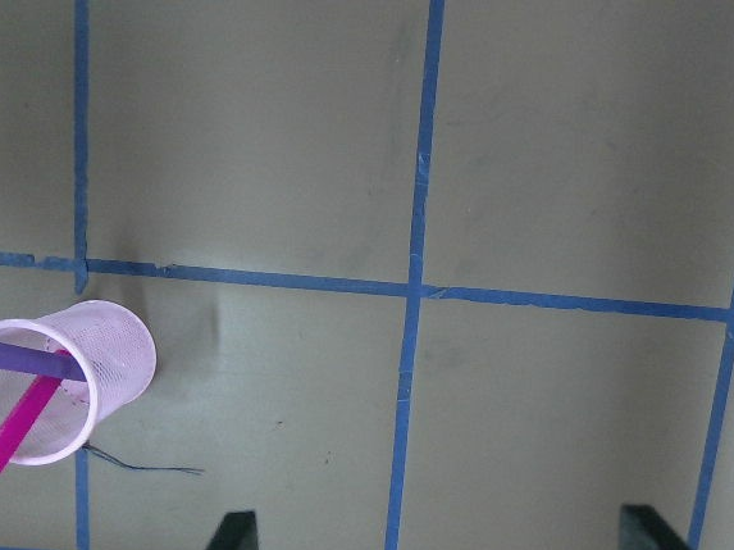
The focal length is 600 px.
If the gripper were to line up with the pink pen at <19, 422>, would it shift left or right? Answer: left
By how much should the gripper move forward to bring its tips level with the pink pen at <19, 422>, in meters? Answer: ~0.187 m
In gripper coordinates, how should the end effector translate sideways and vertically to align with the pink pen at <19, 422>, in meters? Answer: left: 0.231 m / down: 0.031 m
